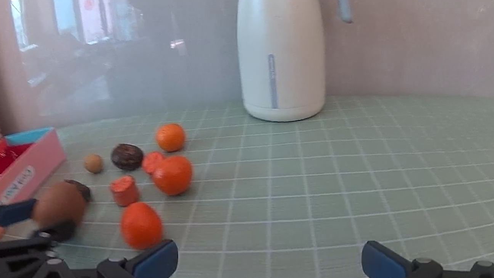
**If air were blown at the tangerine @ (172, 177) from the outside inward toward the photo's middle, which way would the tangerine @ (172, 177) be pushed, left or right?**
right

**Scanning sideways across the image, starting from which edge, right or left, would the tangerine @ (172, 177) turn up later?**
right

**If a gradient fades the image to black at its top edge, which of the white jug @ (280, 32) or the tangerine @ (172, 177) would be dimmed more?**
the white jug

